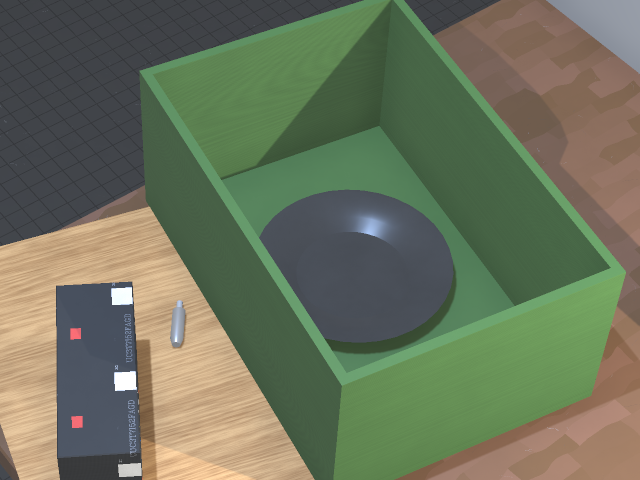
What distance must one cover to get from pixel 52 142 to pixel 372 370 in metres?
1.757

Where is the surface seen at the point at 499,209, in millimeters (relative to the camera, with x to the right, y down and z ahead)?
(161, -27, 1499)

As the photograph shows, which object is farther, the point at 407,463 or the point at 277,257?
the point at 277,257

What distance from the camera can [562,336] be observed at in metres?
1.374

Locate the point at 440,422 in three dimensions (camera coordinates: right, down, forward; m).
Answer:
(0.099, 0.150, 1.378)

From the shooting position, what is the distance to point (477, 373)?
1.350 metres

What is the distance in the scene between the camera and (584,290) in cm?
133.8

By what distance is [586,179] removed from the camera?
64.97 inches

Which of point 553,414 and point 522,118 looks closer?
point 553,414

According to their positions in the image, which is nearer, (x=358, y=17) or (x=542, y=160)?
(x=358, y=17)

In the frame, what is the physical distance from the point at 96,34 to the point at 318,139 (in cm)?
155.4

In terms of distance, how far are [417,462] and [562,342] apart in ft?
0.520

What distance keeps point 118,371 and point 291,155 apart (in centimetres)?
37.6

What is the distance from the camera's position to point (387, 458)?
1.378 m

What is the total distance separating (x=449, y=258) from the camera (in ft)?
5.069

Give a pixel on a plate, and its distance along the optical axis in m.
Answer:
[361, 263], 1.557 m

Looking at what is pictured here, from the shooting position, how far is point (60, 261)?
61.04 inches

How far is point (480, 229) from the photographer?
1549 millimetres
